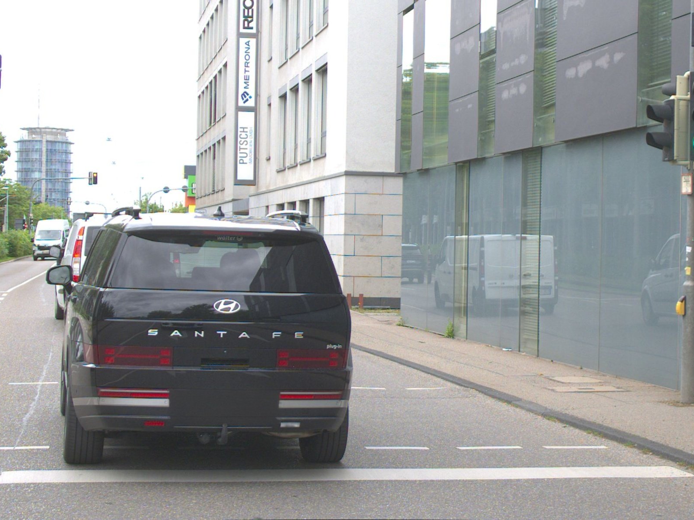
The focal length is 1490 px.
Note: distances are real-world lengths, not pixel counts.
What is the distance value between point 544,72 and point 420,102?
893 centimetres

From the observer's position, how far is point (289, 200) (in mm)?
49151

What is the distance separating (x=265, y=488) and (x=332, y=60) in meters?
32.0

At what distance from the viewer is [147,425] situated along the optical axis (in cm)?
871

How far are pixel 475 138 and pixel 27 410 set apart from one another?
492 inches

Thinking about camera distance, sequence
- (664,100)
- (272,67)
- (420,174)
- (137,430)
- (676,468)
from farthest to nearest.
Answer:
(272,67), (420,174), (664,100), (676,468), (137,430)

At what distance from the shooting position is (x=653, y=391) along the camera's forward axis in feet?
53.8

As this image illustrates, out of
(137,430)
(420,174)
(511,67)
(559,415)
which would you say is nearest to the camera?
(137,430)

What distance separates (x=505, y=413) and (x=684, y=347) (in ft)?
8.52

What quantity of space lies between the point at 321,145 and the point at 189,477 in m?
35.0

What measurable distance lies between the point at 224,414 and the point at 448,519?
1.46 meters

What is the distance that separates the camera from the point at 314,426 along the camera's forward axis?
29.3ft

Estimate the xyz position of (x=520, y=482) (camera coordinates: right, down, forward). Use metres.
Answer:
(1.17, 1.49, 10.01)

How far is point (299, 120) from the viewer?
49286 millimetres

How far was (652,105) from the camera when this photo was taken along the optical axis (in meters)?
16.7

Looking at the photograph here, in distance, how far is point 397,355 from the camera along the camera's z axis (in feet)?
71.5

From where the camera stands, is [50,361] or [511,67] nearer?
[50,361]

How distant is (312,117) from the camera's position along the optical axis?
1731 inches

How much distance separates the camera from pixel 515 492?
31.3ft

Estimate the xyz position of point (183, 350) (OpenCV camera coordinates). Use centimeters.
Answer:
(-96, 53, 870)

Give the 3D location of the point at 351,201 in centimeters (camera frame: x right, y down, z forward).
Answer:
(11, -144, 3700)

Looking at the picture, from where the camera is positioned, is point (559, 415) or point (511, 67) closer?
point (559, 415)
